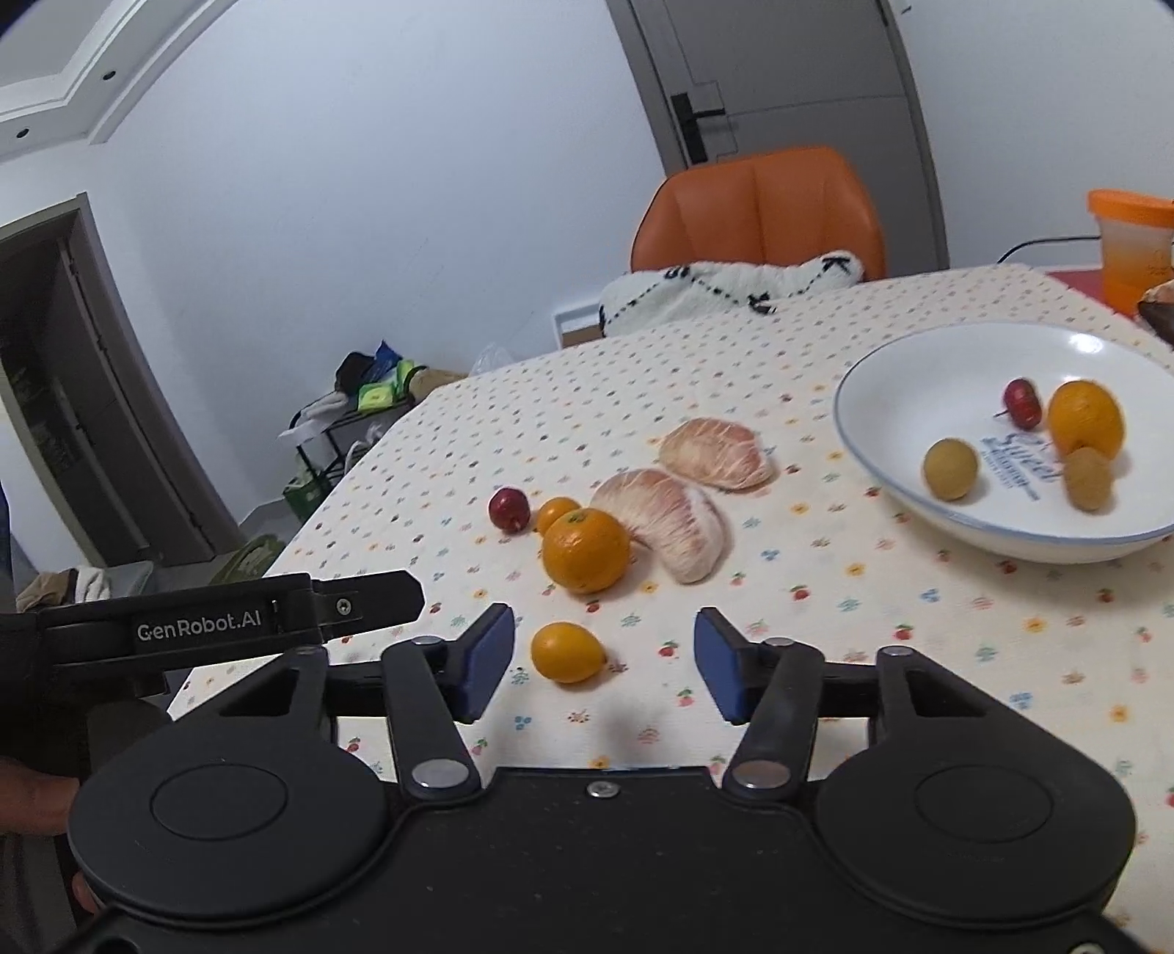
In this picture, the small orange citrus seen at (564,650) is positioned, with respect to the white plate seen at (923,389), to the left.
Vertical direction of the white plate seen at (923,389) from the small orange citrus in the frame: up
